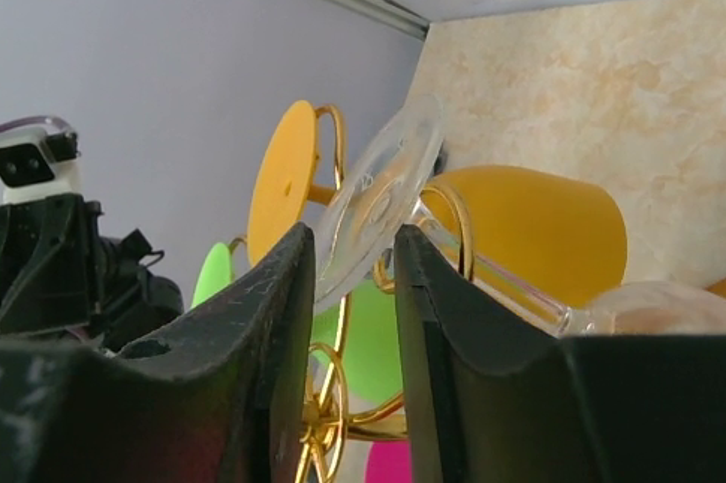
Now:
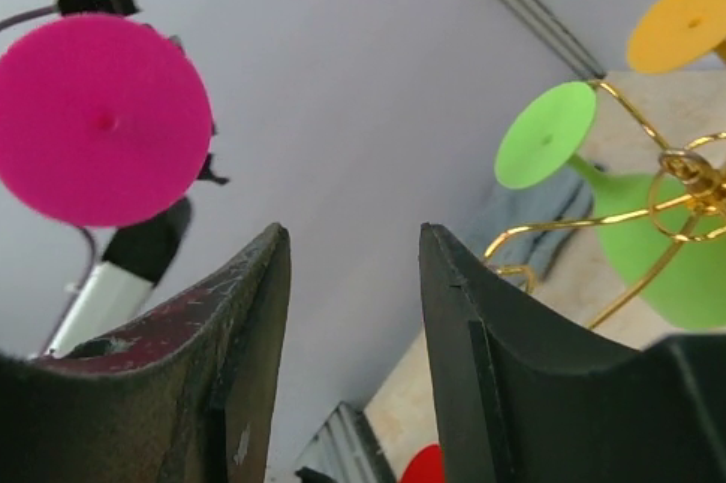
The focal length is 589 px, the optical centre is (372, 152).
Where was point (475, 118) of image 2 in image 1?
hidden
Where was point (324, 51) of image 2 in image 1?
[123, 106]
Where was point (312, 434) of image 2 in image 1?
hidden
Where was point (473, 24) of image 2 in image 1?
[275, 20]
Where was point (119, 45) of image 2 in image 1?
moved
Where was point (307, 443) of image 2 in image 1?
hidden
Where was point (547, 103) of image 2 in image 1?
[208, 267]
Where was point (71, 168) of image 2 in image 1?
moved
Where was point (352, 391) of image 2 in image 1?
hidden
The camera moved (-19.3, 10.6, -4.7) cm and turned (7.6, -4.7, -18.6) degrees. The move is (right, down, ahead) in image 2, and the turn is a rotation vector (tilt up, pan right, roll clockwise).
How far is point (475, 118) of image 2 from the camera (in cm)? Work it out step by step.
Same point in image 1: hidden, so can't triangulate
Depth ≈ 101.0 cm
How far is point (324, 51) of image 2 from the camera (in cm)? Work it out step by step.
Same point in image 1: (123, 106)
Lens distortion: small
Without the rotation = (123, 106) rotated by (-7.6, 4.7, 18.6) degrees = (194, 117)
Shift in x = 194 - 324 = -130 px
Pixels from centre = 194 - 372 = -178 px
Depth = (focal length · move right - pixels from centre · move ahead) / shift = (589 · (-19.3) - (-178) · (-4.7)) / (-130) = (-11367.7 - 836.6) / (-130) = -12204.3 / (-130) = 93.9 cm
